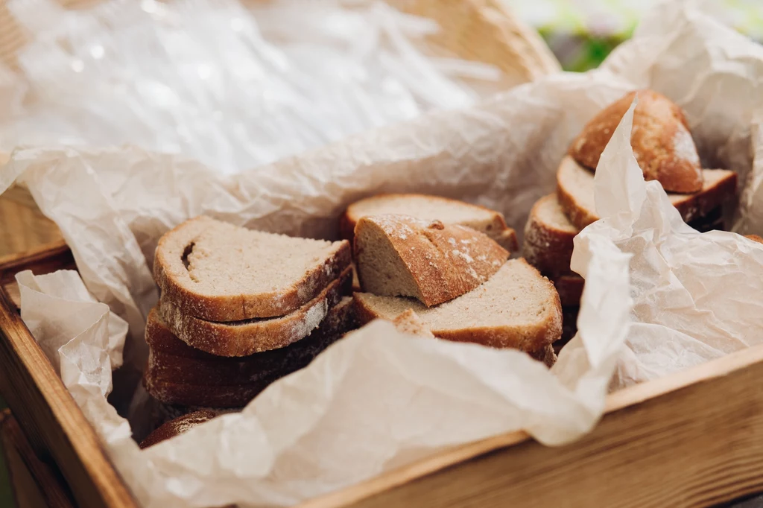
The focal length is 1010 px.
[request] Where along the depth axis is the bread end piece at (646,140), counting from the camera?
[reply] It's about 657 mm away.
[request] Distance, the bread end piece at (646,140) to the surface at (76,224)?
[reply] Somewhere around 368 mm.
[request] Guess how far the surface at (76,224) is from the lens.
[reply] Estimated at 637 mm.
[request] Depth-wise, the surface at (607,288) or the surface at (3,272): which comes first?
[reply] The surface at (607,288) is in front.
